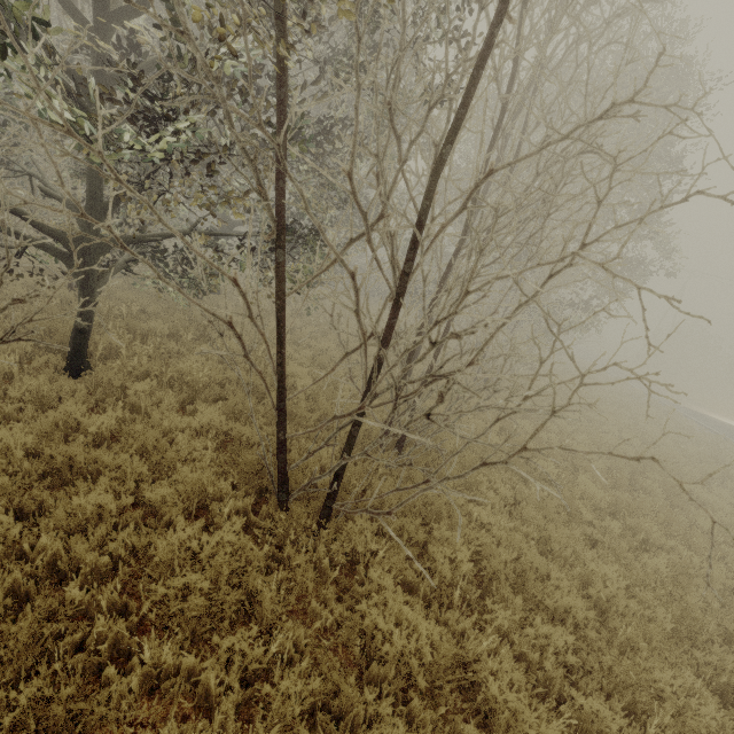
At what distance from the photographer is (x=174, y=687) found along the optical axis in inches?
125

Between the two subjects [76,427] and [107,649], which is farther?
[76,427]

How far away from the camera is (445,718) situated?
12.1 ft

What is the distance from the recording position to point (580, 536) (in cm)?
645

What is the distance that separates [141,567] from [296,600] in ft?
5.71

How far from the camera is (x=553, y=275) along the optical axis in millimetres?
3498

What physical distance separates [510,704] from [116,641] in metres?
3.64

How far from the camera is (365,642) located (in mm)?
4133

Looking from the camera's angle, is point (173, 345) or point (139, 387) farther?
point (173, 345)

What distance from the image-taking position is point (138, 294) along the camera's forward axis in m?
12.1

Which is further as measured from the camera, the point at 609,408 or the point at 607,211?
the point at 609,408

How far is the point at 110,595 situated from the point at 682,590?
319 inches

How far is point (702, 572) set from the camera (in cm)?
661

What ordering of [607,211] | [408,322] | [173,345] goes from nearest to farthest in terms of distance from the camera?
[173,345], [607,211], [408,322]

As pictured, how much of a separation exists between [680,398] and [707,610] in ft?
95.0

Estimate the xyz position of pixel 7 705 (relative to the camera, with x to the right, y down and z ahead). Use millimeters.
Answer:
(-2688, 2534, 2744)

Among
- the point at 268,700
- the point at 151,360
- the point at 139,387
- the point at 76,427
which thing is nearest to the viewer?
the point at 268,700

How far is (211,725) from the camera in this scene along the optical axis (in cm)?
295

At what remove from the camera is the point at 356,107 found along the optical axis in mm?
3266

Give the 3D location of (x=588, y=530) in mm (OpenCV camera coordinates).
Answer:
(4337, 3194, 7172)

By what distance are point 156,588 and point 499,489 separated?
20.0 feet

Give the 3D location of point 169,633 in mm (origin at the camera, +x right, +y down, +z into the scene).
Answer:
(-1858, 2505, 3447)

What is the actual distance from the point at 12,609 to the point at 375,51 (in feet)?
30.8
